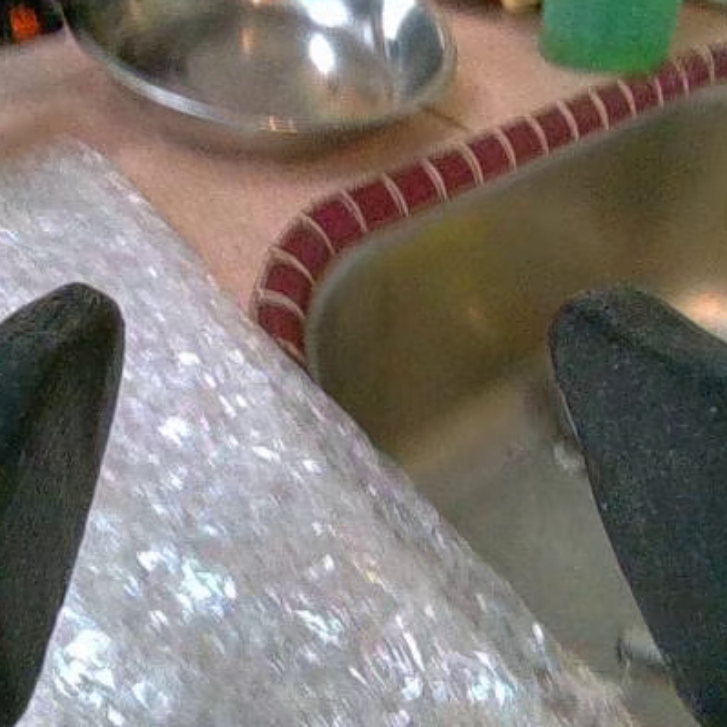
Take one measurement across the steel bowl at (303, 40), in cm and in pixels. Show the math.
Actual size ≈ 15.5 cm
Edge pixels: (79, 40), (450, 40)
Size in the image = 450 - 79 = 371 px
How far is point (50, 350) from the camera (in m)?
0.078
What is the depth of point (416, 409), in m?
0.334
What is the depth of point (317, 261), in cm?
25.5
